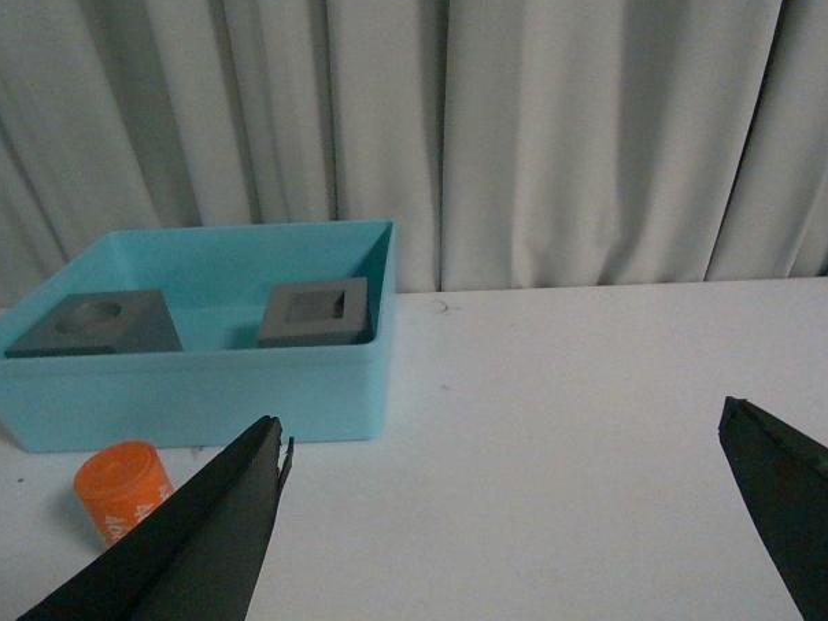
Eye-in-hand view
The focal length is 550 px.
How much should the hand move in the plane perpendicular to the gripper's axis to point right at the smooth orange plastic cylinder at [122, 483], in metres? left: 0.192 m / down: 0.184 m
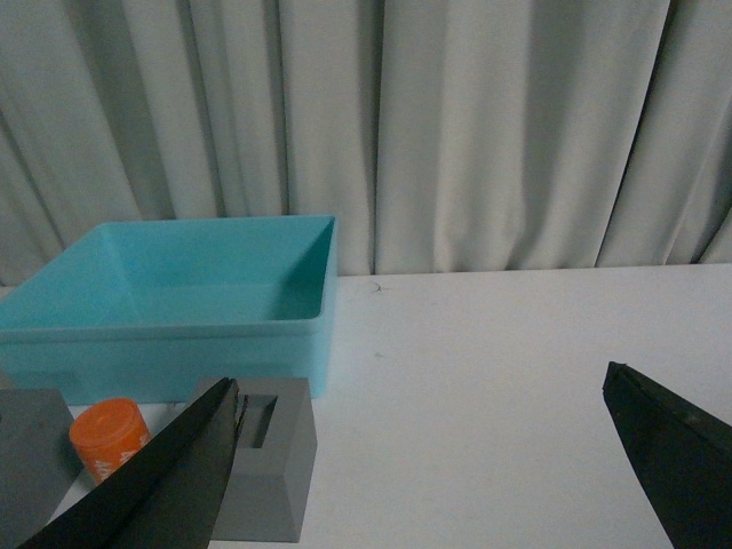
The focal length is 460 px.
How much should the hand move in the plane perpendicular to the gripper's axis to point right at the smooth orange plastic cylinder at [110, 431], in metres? left: 0.191 m / down: 0.184 m
